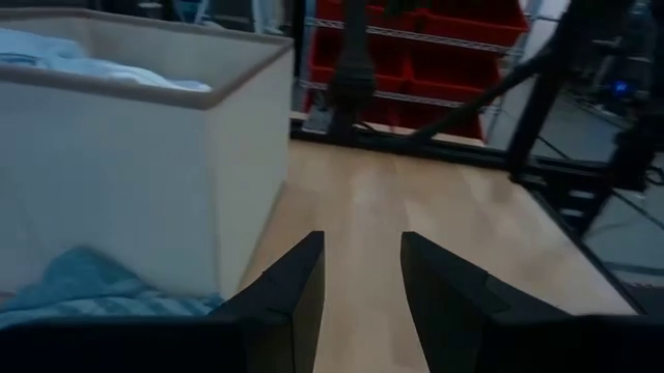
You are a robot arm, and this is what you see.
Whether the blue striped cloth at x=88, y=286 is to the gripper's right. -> no
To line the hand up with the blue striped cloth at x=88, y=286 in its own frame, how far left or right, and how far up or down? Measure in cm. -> 18.3 cm to the left, 8.9 cm down.
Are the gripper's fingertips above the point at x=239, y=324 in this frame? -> Yes.
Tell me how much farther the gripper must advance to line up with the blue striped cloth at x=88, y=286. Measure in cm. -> Approx. 9.9 cm.
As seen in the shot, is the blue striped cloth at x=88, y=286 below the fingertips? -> Yes.
